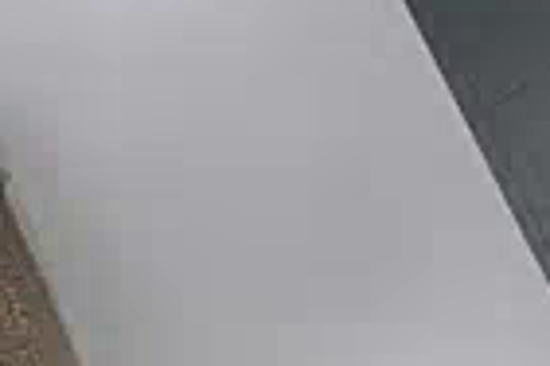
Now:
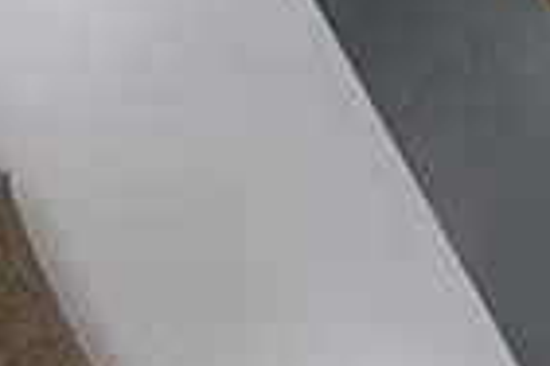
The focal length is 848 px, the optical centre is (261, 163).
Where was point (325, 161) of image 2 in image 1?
[377, 154]
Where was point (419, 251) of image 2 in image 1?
[493, 269]
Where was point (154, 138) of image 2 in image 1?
[152, 118]
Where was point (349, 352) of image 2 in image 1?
out of view
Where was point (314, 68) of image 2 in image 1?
[370, 38]
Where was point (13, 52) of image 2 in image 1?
out of view
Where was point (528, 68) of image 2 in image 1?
out of view
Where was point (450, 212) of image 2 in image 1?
out of view
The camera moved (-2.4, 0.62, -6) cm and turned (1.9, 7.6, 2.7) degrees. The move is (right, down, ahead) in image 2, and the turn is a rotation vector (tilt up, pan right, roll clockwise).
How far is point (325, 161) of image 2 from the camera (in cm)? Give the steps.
Same point in image 1: (377, 154)
Lens distortion: small
Without the rotation = (377, 154) rotated by (-1.9, -7.6, -2.7) degrees = (264, 179)
Disparity in x = 264 − 325 = -61 px
Pixels from centre = 264 − 261 = 3 px
Depth = (focal length × move right − pixels from centre × move ahead) / disparity = (848 × (-2.4) − 3 × (-6)) / (-61) = (-2035.2 − (-18)) / (-61) = -2017.2 / (-61) = 33.1 cm
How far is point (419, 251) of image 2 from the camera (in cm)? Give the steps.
Same point in image 1: (493, 269)
Lens distortion: small
Without the rotation = (493, 269) rotated by (-1.9, -7.6, -2.7) degrees = (382, 286)
Disparity in x = 382 − 419 = -37 px
Pixels from centre = 382 − 261 = 121 px
Depth = (focal length × move right − pixels from centre × move ahead) / disparity = (848 × (-2.4) − 121 × (-6)) / (-37) = (-2035.2 − (-726)) / (-37) = -1309.2 / (-37) = 35.4 cm
